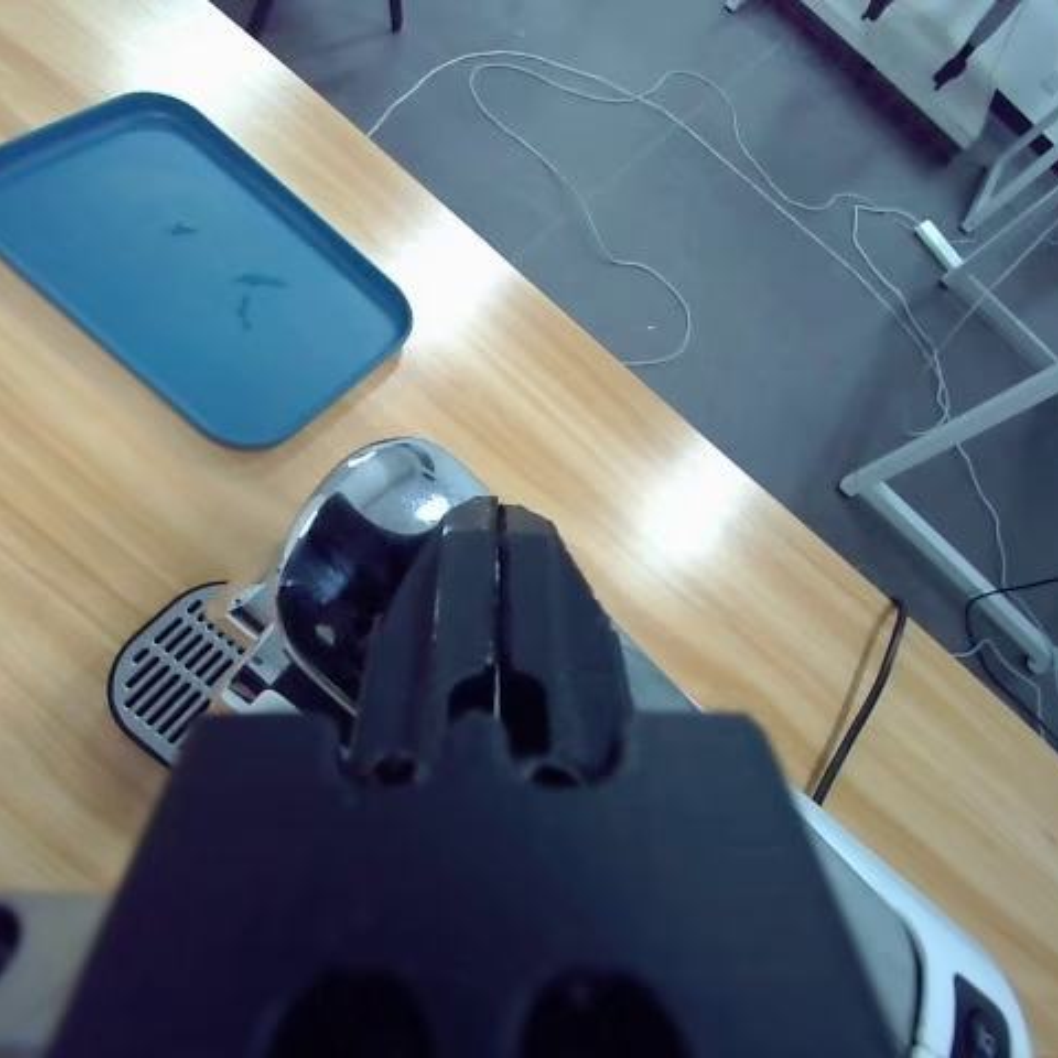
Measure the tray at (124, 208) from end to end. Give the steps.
Actual span ≈ 23.6 cm
Edge pixels: (39, 131), (340, 393)
Span in pixels = √((340 − 39)² + (393 − 131)²) = 399 px
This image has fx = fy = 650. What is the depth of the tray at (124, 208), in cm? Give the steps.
Depth = focal length × actual span / span in pixels = 650 × 23.6 / 399 = 38.4 cm
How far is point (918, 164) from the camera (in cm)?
262.0
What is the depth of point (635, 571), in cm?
43.6
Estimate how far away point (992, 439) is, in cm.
205.2
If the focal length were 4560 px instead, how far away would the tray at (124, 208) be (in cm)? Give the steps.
Depth = focal length × actual span / span in pixels = 4560 × 23.6 / 399 = 269.7 cm
